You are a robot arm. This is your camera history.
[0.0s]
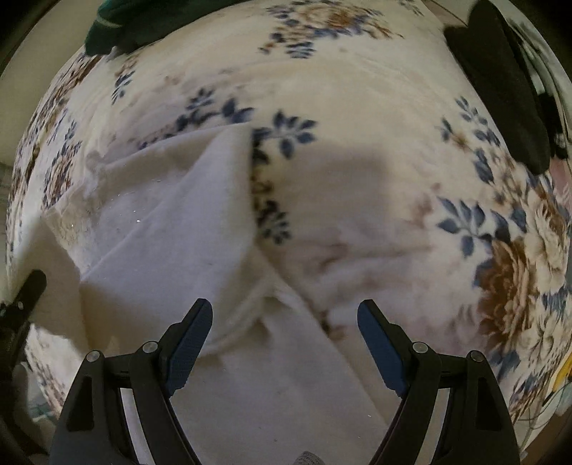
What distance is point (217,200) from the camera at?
153 mm
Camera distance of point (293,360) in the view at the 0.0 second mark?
153 mm
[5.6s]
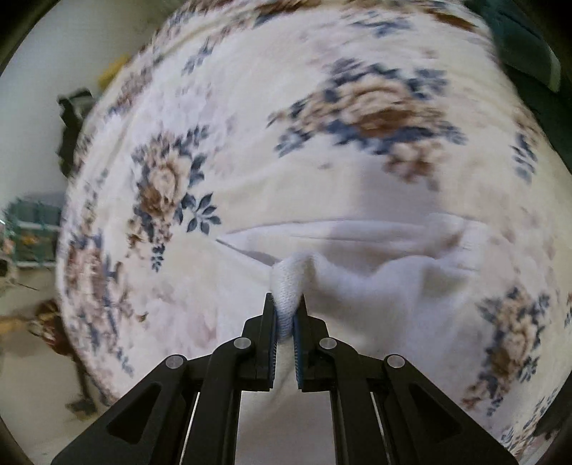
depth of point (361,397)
47 mm
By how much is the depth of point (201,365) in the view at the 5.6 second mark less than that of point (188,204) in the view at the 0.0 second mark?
98 mm
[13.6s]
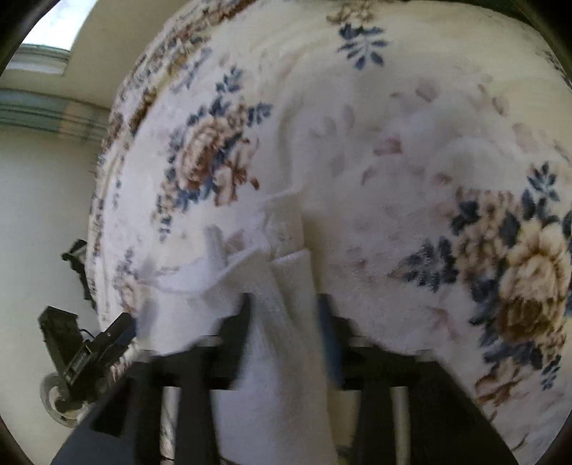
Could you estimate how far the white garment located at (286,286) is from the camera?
148 mm
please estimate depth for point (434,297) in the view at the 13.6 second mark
132 mm
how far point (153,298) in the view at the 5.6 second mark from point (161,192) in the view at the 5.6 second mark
135 mm
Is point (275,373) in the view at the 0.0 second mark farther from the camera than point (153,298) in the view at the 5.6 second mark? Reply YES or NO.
NO
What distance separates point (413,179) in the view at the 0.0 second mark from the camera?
149 mm
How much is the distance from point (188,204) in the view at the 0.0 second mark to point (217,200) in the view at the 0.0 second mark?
30 mm
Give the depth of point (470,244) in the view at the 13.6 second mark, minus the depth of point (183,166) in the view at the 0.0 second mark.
-54 mm
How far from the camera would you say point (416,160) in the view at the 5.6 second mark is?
182 mm
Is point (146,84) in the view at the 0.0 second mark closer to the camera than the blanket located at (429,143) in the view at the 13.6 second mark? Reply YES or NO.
NO
